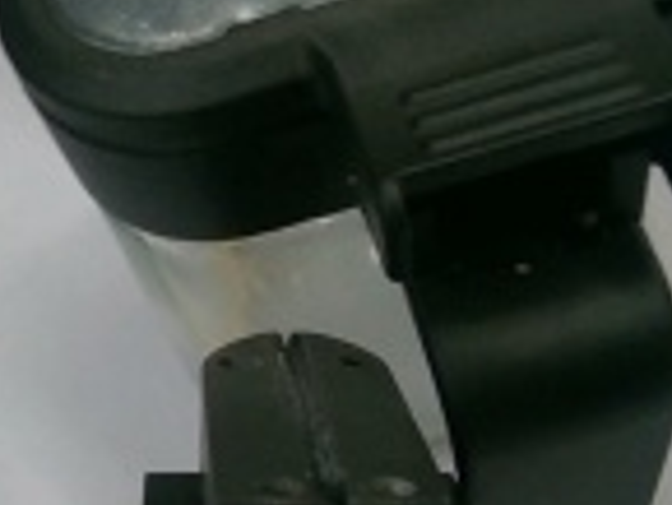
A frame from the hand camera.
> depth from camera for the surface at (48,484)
Somewhere near 15.7 cm.
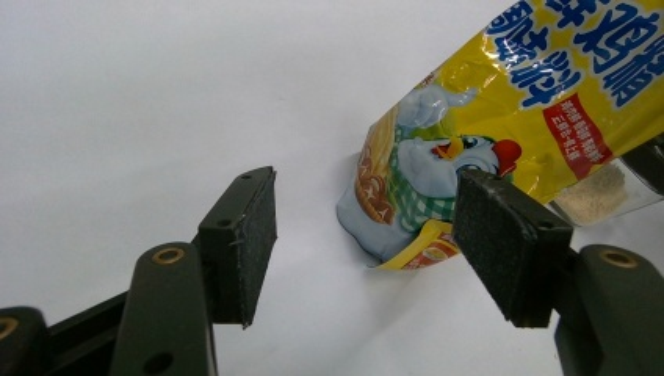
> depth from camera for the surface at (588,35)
Somewhere near 12.7 cm.
